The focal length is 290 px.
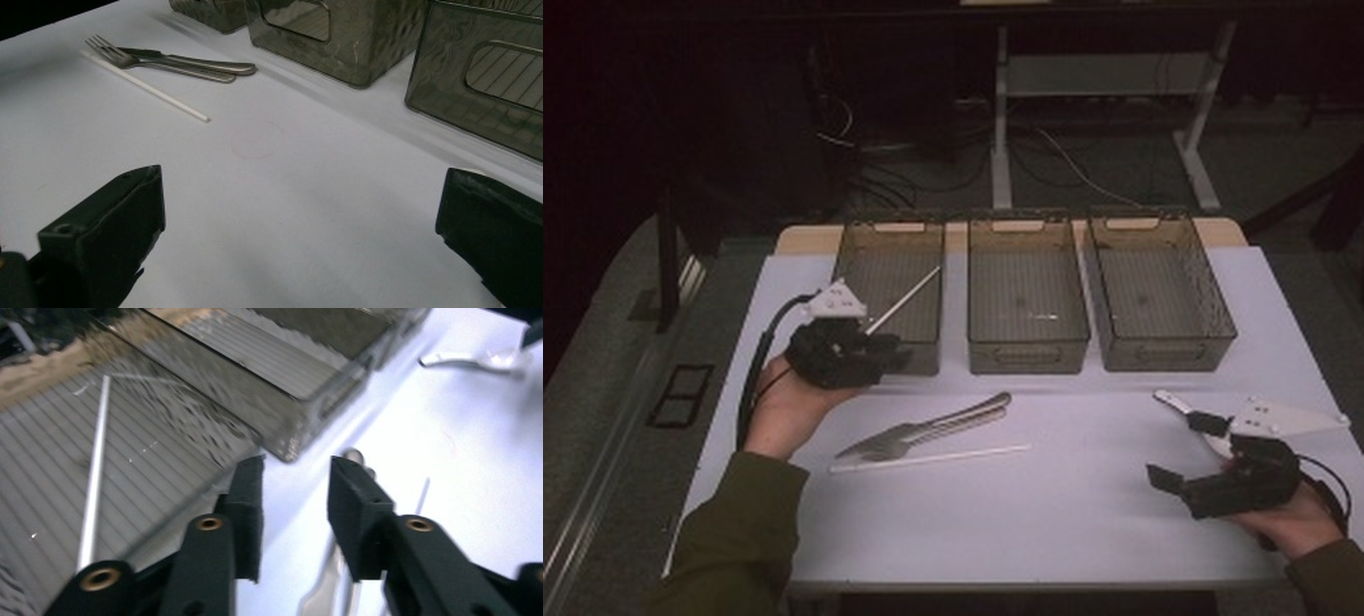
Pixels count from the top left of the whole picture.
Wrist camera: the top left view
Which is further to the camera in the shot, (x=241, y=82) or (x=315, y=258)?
(x=241, y=82)

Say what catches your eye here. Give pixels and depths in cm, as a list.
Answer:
- white straw (147, 88): 28.2 cm
- metal fork (111, 54): 33.2 cm

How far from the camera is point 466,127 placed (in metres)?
0.186

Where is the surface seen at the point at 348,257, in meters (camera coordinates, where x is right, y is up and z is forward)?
(0.039, -0.052, 0.143)

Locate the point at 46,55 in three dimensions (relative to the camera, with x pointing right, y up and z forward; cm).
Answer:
(-29.9, 13.0, 37.3)

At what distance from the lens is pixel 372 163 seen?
0.589 feet

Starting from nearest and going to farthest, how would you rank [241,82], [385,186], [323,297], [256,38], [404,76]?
1. [323,297]
2. [385,186]
3. [404,76]
4. [241,82]
5. [256,38]

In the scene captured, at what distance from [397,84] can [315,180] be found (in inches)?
4.57

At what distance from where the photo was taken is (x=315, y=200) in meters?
0.168

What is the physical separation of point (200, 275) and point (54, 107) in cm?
25.4

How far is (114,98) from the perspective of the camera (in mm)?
279

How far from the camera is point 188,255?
158mm

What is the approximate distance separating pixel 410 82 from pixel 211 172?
15.3 centimetres

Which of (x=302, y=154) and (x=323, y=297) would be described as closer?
(x=323, y=297)

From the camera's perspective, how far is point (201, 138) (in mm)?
221

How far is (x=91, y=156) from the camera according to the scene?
22.7 centimetres

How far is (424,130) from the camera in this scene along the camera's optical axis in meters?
0.192

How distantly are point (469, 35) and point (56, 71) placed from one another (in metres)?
0.411
